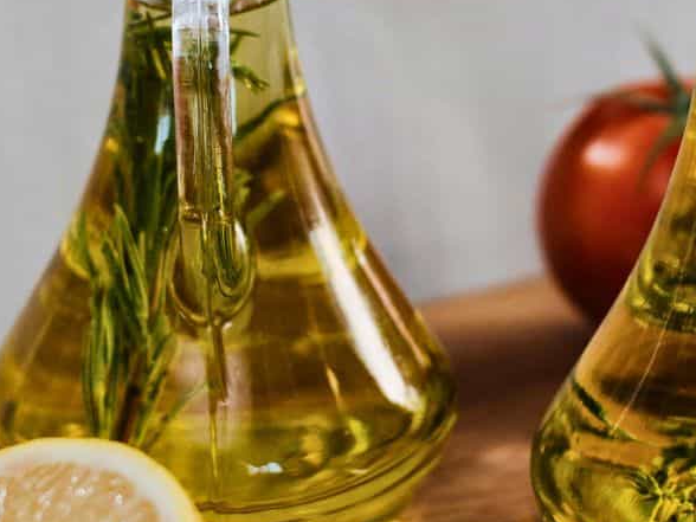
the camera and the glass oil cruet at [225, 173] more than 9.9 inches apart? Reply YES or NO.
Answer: YES
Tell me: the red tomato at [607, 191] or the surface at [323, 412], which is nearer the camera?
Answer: The surface at [323, 412]
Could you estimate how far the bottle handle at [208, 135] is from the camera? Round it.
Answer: About 23 inches
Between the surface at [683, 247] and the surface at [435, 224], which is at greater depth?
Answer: The surface at [435, 224]
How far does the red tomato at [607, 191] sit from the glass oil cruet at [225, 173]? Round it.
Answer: About 7 inches
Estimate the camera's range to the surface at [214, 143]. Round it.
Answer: About 23 inches
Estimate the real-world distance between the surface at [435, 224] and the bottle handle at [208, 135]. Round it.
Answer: About 14 inches
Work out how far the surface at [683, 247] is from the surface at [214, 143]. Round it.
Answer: About 3 inches
